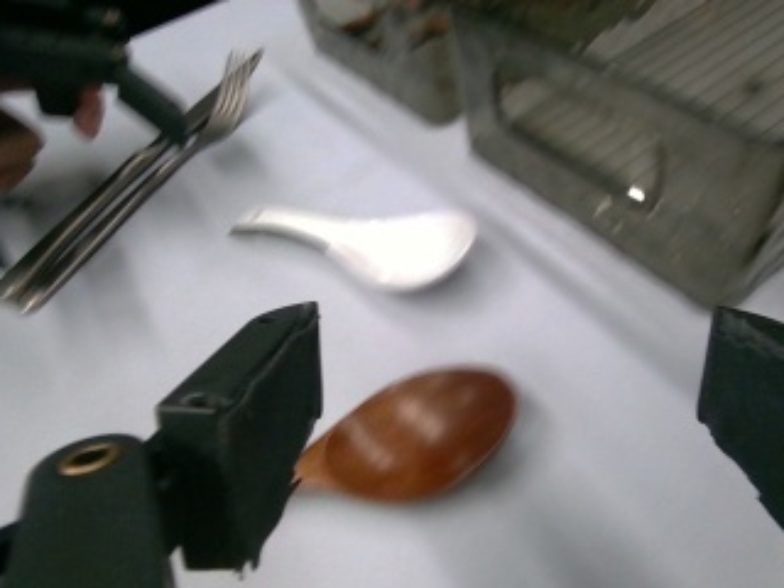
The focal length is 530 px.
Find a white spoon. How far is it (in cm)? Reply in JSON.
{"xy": [403, 251], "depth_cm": 21.8}
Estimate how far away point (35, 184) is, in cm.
32.5
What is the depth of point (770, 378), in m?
0.08
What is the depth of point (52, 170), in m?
0.33
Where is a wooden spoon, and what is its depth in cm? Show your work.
Pixel: (425, 432)
Endpoints: (315, 489), (510, 391)
Size in the image = √((510 - 315)² + (489 - 391)²) = 218 px
Physical size ≈ 6.8 cm
Distance = focal length · physical size / size in the image = 530 · 6.8 / 218 = 16.5 cm
